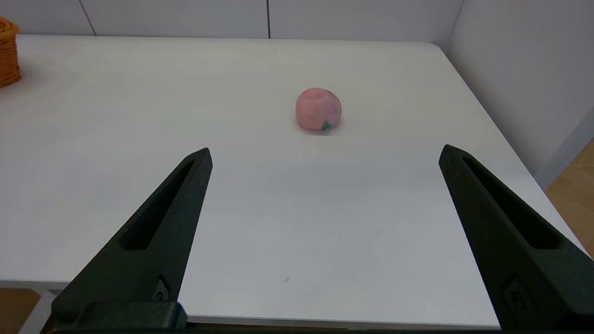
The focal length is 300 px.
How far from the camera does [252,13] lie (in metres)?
0.61

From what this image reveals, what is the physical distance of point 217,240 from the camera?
0.911ft

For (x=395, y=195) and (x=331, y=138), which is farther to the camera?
(x=331, y=138)

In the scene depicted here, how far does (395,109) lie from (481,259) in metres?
0.38

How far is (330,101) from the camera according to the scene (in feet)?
1.27

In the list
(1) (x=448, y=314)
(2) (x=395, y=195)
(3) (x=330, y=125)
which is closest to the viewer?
(1) (x=448, y=314)

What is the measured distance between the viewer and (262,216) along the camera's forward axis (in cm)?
29.9

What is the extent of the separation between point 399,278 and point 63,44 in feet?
2.53

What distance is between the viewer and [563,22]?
1.154 feet

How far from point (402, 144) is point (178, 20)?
534mm

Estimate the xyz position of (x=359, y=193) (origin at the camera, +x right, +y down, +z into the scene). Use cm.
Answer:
(6.6, 2.7, 32.1)

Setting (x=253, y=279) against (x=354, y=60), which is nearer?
(x=253, y=279)

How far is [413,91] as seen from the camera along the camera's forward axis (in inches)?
19.00

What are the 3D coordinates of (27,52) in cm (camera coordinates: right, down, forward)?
(-53.8, -23.3, 59.5)

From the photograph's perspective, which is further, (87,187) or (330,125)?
(330,125)

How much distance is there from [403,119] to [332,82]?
0.464 ft

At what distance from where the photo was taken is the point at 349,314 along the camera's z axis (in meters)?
0.23

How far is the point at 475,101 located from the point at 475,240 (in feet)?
1.47

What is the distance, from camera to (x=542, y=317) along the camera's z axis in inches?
2.69

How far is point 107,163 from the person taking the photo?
14.00 inches

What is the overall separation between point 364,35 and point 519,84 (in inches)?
12.52

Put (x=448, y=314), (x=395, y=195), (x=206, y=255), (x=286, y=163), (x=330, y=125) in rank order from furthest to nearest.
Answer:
(x=330, y=125), (x=286, y=163), (x=395, y=195), (x=206, y=255), (x=448, y=314)

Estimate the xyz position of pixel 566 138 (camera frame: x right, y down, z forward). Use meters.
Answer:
(0.307, -0.035, 0.339)
